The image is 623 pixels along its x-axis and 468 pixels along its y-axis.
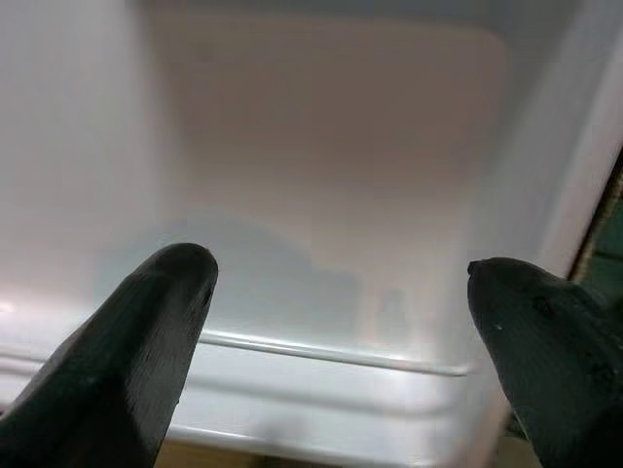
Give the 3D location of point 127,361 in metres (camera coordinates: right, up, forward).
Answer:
(-0.029, -0.020, 0.061)

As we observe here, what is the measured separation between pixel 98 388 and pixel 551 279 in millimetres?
84

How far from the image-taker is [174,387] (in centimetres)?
7.7

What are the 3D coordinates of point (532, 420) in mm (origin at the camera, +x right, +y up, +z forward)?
(42, -37, 76)

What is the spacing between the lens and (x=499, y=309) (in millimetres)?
85

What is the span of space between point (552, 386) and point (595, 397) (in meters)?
0.011

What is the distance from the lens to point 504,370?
0.278ft

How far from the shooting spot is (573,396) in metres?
0.067

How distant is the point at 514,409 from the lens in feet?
0.265

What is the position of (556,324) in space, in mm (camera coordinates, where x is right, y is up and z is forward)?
(42, -17, 69)

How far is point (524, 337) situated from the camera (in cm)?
7.7

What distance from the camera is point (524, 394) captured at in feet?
0.257

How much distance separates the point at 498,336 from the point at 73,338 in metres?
0.083

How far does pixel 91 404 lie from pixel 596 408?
0.075m

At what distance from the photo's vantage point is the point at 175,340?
0.247 ft

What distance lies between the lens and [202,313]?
0.316 feet
